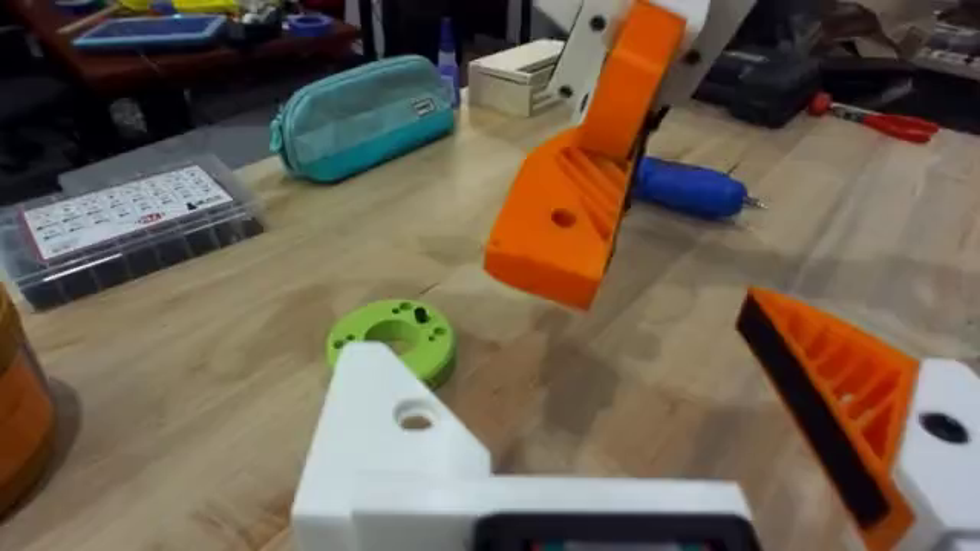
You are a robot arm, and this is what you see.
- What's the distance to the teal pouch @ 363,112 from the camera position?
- 62.7 centimeters
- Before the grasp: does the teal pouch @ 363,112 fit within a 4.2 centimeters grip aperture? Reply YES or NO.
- NO
